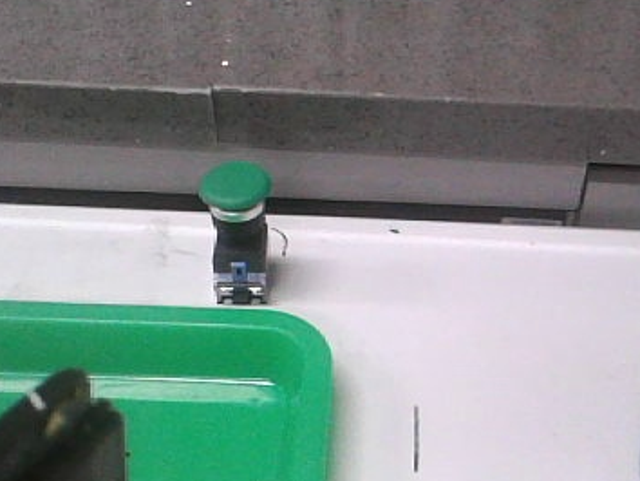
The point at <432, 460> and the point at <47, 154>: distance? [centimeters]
About 30.8 cm.

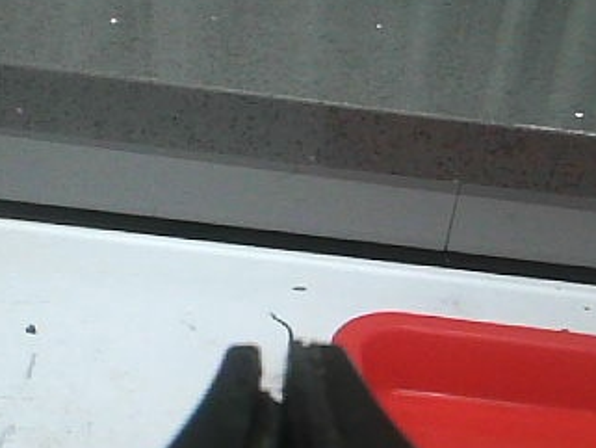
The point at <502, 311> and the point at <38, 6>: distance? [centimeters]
About 36.3 cm.

